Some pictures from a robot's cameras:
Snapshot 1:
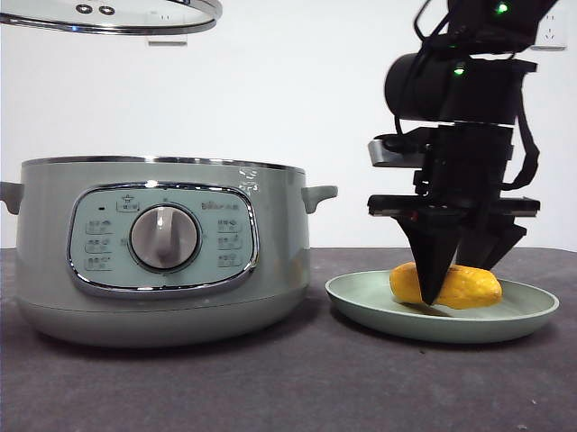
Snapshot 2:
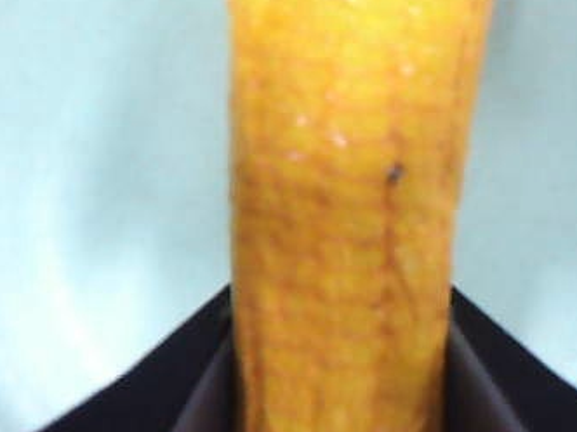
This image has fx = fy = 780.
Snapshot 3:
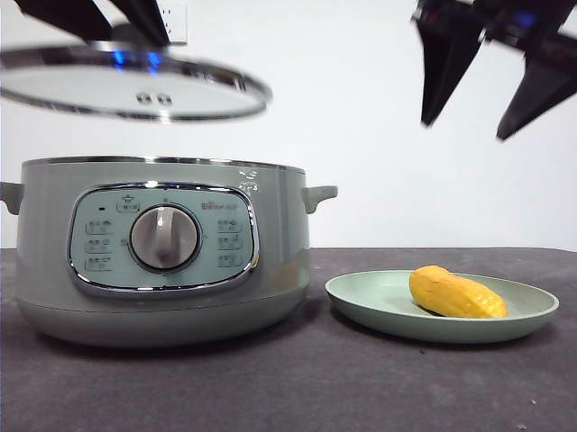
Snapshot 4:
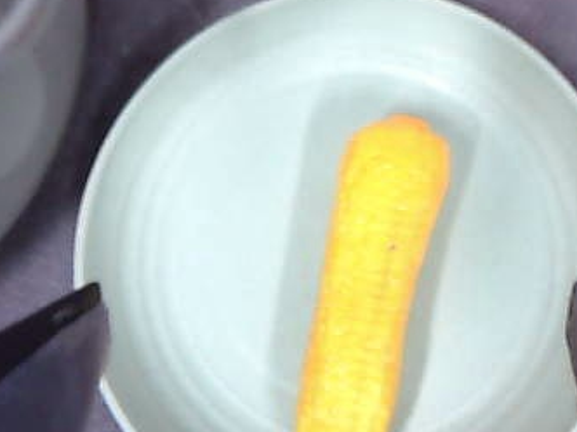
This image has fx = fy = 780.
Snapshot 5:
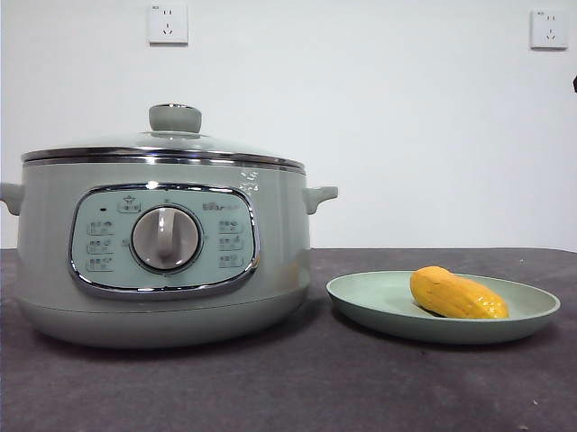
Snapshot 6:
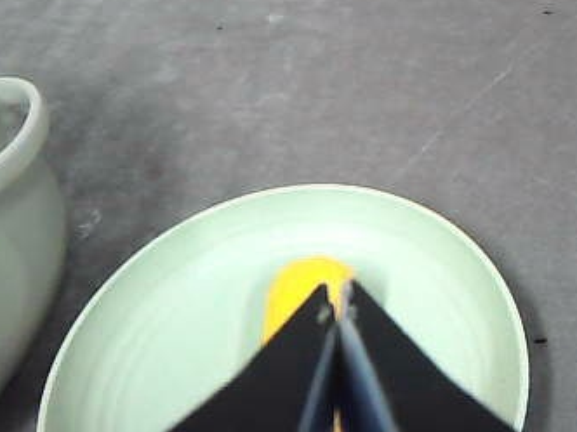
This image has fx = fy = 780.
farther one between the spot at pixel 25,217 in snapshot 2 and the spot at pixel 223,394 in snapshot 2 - The spot at pixel 25,217 in snapshot 2
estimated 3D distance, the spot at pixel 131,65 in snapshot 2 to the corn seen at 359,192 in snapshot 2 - 69 millimeters
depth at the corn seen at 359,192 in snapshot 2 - 94 millimeters
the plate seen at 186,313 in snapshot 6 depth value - 384 millimeters
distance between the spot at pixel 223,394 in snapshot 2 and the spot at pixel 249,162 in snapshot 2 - 33 millimeters
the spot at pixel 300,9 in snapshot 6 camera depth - 556 millimeters
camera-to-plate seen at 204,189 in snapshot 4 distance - 318 millimeters
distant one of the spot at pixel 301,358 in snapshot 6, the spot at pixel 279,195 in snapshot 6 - The spot at pixel 279,195 in snapshot 6
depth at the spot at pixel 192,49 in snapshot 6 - 550 millimeters
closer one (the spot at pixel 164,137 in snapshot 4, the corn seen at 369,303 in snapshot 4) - The corn seen at 369,303 in snapshot 4
